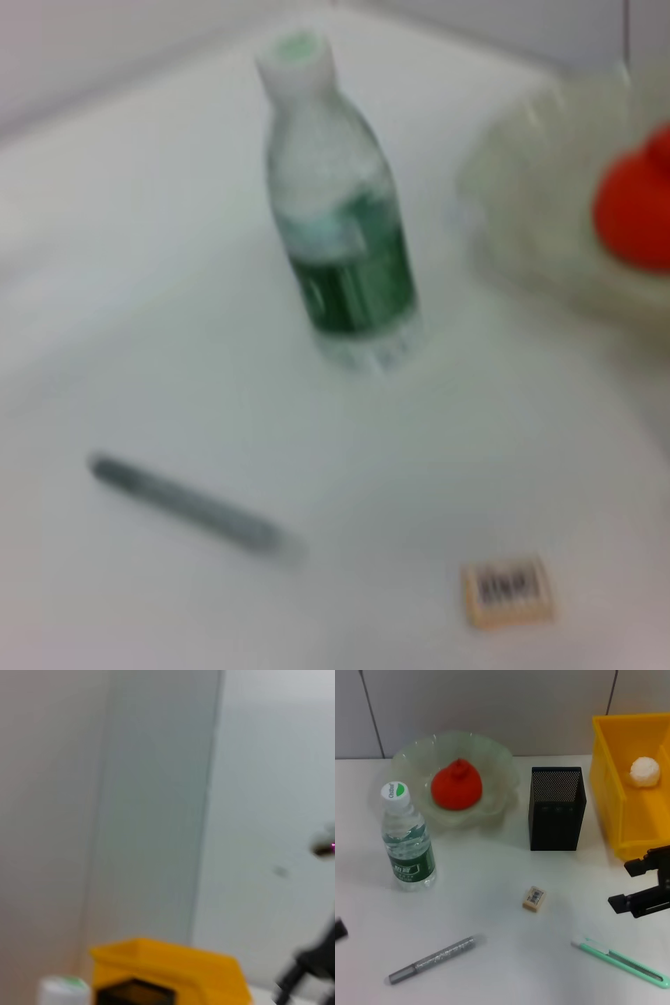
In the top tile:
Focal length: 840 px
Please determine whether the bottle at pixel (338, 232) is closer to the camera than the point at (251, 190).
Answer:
Yes.
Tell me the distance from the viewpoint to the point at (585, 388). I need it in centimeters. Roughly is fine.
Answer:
The point at (585, 388) sits about 41 cm away.
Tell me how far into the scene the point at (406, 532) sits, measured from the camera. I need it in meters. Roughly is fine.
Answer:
Roughly 0.37 m.
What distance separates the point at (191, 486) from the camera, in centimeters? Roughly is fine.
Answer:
It's about 41 cm away.
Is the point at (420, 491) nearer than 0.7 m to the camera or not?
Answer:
Yes.
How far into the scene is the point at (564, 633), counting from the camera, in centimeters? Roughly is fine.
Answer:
I'd estimate 32 cm.
